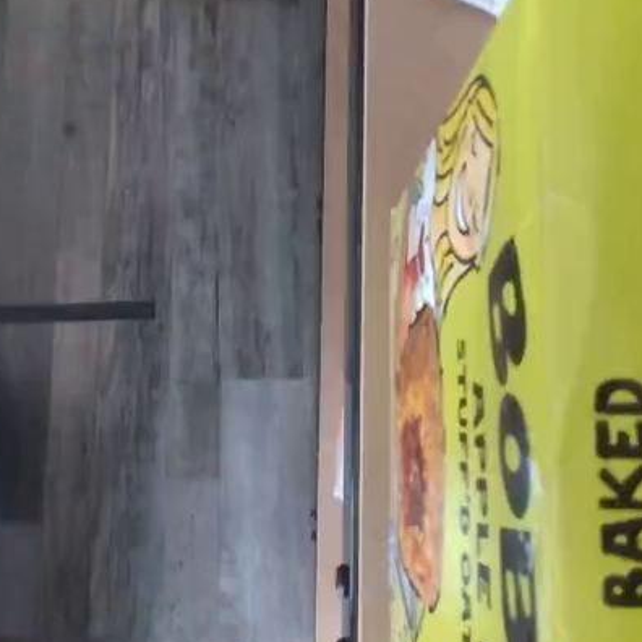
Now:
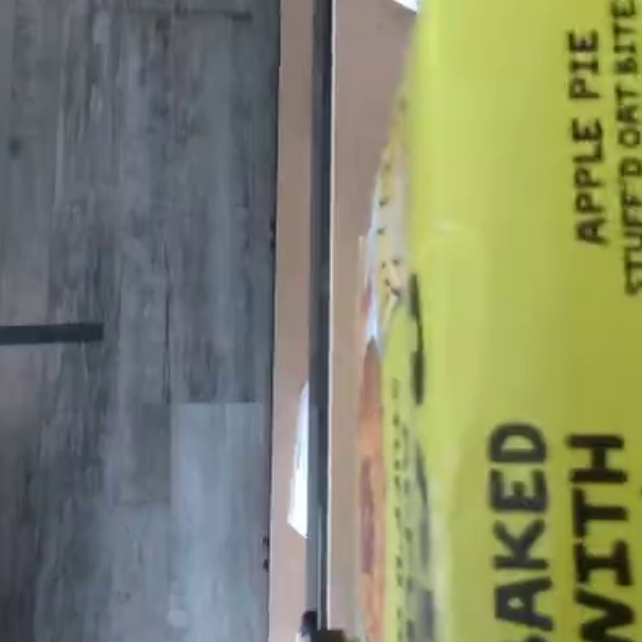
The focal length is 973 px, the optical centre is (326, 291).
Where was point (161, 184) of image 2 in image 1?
[210, 164]
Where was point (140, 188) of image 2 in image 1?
[189, 169]
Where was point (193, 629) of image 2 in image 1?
[244, 597]
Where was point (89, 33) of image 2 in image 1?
[141, 17]
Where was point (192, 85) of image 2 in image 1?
[240, 66]
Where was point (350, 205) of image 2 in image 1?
[382, 179]
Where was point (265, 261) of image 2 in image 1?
[311, 240]
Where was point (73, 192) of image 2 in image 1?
[125, 173]
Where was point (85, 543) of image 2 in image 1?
[138, 513]
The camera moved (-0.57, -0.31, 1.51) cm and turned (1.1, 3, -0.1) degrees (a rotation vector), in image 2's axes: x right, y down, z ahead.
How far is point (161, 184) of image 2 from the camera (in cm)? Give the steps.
In image 1: (210, 164)
Lens distortion: small
Without the rotation = (210, 164) rotated by (-1.1, -3, 0.1) degrees = (158, 182)
Shift in x = 158 − 161 = -3 px, too small to triangulate
Depth by eye ≈ 101.8 cm
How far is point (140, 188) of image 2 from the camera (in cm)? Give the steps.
In image 1: (189, 169)
Lens distortion: small
Without the rotation = (189, 169) rotated by (-1.1, -3, 0.1) degrees = (137, 187)
Shift in x = 137 − 140 = -3 px, too small to triangulate
Depth by eye ≈ 101.5 cm
